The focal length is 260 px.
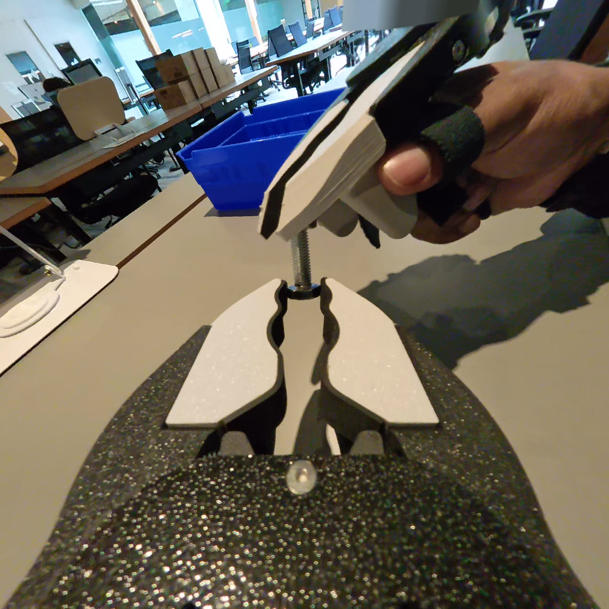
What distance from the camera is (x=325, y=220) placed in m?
0.16

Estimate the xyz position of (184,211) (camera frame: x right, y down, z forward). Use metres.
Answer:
(-0.239, -0.185, 0.510)

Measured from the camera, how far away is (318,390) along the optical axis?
20.0 cm

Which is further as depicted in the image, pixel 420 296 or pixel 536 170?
pixel 420 296

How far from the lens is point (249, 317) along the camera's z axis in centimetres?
10.0

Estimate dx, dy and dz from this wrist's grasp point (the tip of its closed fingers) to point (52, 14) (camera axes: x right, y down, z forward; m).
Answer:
(-4.565, -5.233, 4.479)

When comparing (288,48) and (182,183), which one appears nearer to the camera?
(182,183)

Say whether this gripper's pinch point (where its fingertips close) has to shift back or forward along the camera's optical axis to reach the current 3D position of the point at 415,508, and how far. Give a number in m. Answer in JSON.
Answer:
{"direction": "back", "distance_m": 0.098}

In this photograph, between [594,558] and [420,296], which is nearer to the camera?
[594,558]

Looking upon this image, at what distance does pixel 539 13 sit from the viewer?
1.38m

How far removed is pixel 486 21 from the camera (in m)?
0.09

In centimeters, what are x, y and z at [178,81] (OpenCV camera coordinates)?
(-103.7, -183.5, 210.7)

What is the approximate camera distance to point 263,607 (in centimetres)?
3.6

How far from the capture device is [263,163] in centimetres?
36.2

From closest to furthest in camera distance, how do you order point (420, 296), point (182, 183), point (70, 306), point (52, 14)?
point (420, 296) → point (70, 306) → point (182, 183) → point (52, 14)

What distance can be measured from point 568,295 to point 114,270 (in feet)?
1.80

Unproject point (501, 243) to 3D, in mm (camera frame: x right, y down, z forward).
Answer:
(199, -62, 258)

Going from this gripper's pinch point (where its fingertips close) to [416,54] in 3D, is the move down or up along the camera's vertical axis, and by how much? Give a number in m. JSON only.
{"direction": "up", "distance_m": 0.082}

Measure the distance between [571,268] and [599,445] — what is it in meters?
0.15

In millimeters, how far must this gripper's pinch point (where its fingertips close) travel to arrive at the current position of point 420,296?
143

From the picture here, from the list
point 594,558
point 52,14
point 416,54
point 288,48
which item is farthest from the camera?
point 52,14

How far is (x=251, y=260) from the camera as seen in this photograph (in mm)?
340

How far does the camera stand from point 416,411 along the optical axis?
67 millimetres

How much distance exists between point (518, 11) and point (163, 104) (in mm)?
3710

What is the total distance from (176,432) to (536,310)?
25.8 cm

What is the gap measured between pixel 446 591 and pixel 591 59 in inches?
49.60

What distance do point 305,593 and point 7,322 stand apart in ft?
1.72
